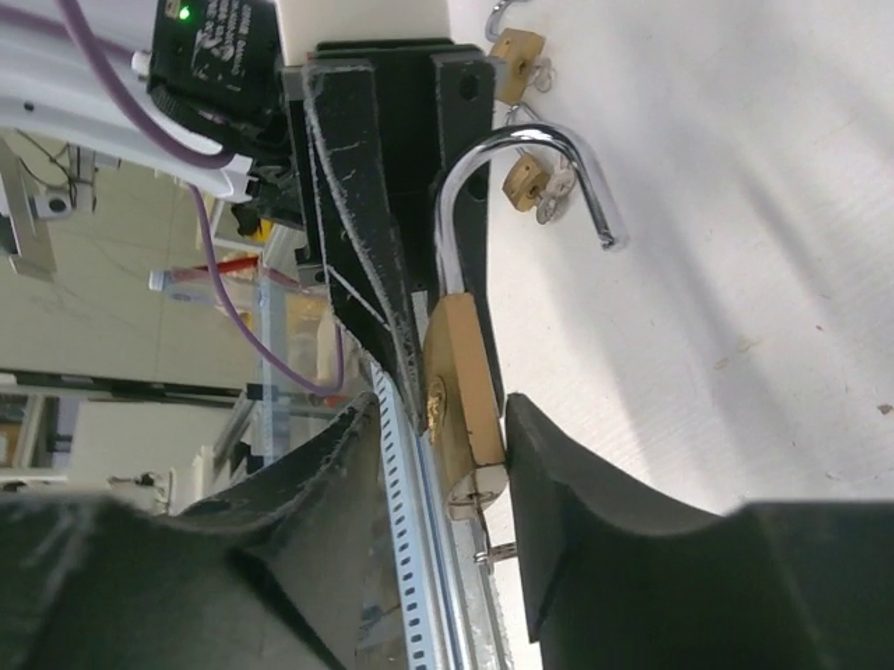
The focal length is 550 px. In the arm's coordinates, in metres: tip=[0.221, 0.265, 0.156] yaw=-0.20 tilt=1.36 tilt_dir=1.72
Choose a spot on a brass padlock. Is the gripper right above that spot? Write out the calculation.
Brass padlock: at (464, 418)
Spot straight below the gripper: (450, 403)
Gap right in the picture ~ 0.010 m
Gap up in the picture ~ -0.005 m
Picture right, in the arm's axes = (cos(yaw), sin(yaw)) = (cos(-0.20), sin(-0.20)) = (0.980, -0.199)
Picture up, in the arm's axes = (-sin(yaw), cos(yaw)) = (0.199, 0.980)
Move = gap right * picture right + gap up * picture up = 0.010 * (0.980, -0.199) + (-0.005) * (0.199, 0.980) = (0.009, -0.007) m
Goal = tip + move = (0.221, 0.265) + (0.009, -0.007) = (0.230, 0.258) m
Distance to move = sqrt(0.009**2 + (-0.007)**2) = 0.011 m
Lined up (within 0.02 m)? 0.011 < 0.02, so yes
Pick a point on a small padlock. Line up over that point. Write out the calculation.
Small padlock: at (520, 48)
Spot straight below the gripper: (450, 403)
Gap right in the picture ~ -0.099 m, after correcting for the viewing angle (in raw pixels, the point is right of the landing spot)
Gap up in the picture ~ 0.270 m
Picture right, in the arm's axes = (cos(yaw), sin(yaw)) = (cos(-0.20), sin(-0.20)) = (0.980, -0.199)
Picture up, in the arm's axes = (-sin(yaw), cos(yaw)) = (0.199, 0.980)
Move = gap right * picture right + gap up * picture up = -0.099 * (0.980, -0.199) + 0.270 * (0.199, 0.980) = (-0.043, 0.284) m
Goal = tip + move = (0.221, 0.265) + (-0.043, 0.284) = (0.178, 0.549) m
Distance to move = sqrt((-0.043)**2 + 0.284**2) = 0.287 m
Lined up before the move (within 0.02 m)? 0.287 >= 0.02, so no
